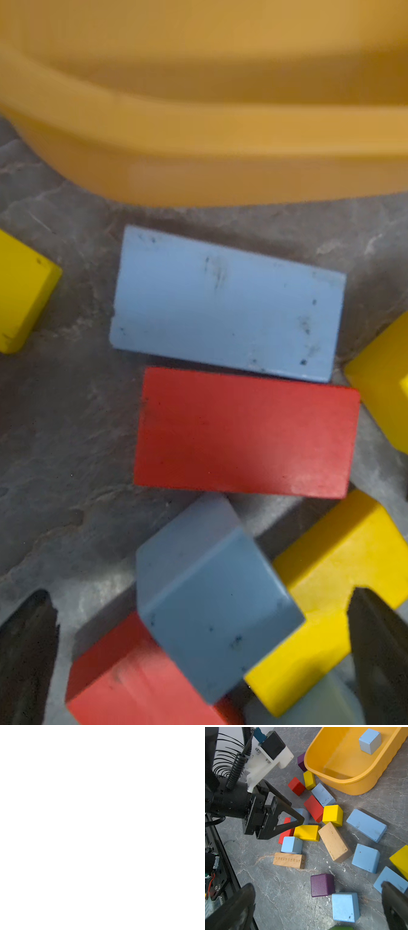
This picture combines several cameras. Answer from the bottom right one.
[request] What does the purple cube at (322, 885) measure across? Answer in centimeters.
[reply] 3.8 centimeters
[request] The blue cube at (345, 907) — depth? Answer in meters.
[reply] 0.175 meters
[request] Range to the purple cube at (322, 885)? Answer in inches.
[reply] 7.9 inches
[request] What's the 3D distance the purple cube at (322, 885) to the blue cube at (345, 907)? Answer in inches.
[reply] 1.7 inches
